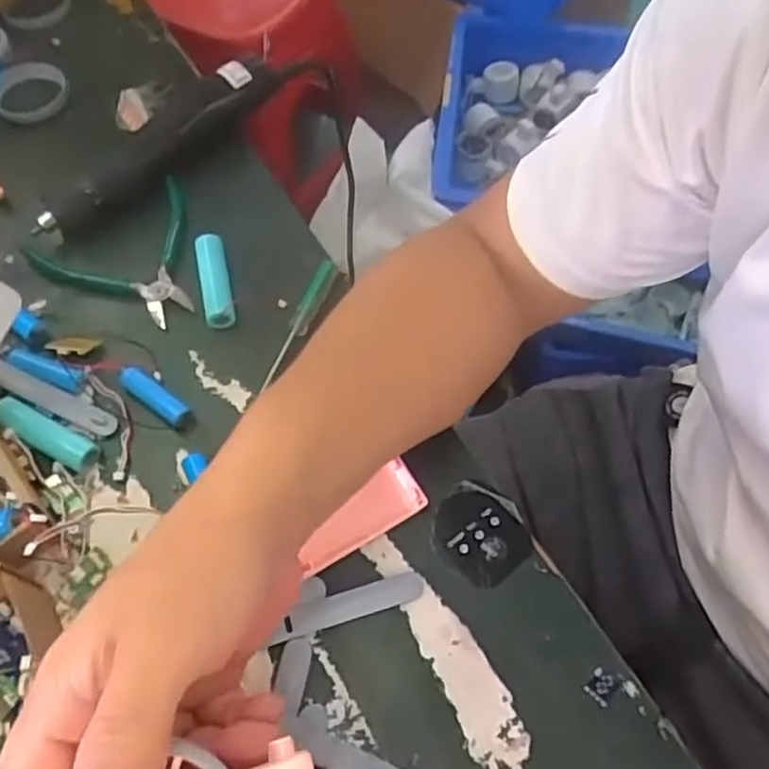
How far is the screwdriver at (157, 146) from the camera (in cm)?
51.1
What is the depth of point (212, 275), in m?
0.463
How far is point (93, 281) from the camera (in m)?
0.463
